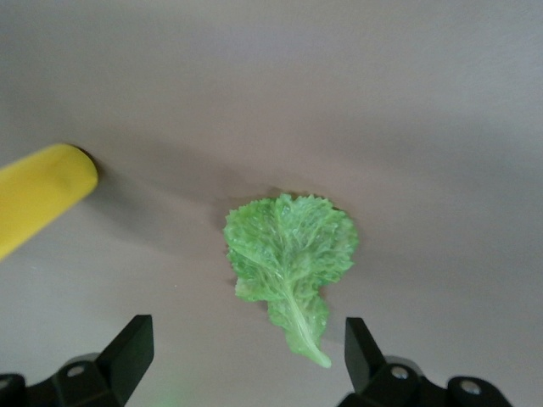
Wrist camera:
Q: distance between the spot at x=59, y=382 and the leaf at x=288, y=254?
around 19.0cm
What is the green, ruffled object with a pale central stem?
It is a leaf of lettuce.
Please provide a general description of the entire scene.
A green lettuce leaf lies on a plain greyish surface, with a smooth yellow cylindrical object entering from the left edge. Two black gripper fingers are visible at the bottom of the view, one on each side.
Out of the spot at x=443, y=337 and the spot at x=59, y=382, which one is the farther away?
the spot at x=443, y=337
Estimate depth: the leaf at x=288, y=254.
around 27.3cm
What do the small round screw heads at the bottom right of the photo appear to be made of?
Metal
